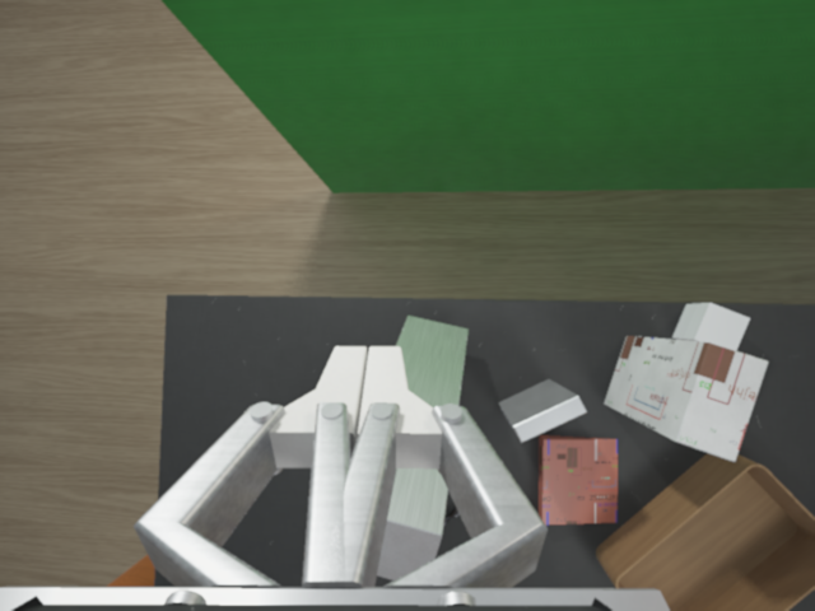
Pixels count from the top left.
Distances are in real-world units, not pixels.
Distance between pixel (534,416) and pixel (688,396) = 10 cm
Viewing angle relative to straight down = 6°
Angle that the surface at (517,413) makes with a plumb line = 0°
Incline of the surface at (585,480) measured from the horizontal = 12°
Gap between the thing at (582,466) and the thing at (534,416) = 3 cm
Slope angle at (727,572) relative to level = 0°
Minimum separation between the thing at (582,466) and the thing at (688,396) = 3 cm
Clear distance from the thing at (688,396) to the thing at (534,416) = 4 cm
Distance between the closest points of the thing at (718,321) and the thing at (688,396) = 1 cm
